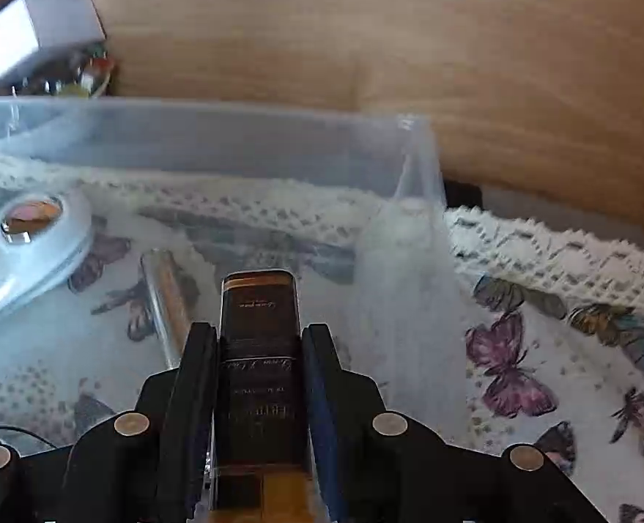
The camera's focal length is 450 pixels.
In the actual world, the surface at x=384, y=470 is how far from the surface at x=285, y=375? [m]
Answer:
About 0.039 metres, straight-line.
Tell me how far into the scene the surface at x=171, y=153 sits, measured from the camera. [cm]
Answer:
I'd say 20.4 centimetres.
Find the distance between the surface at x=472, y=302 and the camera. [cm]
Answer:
It's 21.1 centimetres away.
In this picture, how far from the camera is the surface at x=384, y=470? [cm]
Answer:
7.4 centimetres from the camera.
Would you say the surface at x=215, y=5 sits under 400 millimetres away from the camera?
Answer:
yes
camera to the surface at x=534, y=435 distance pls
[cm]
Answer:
Somewhere near 16.8 centimetres.
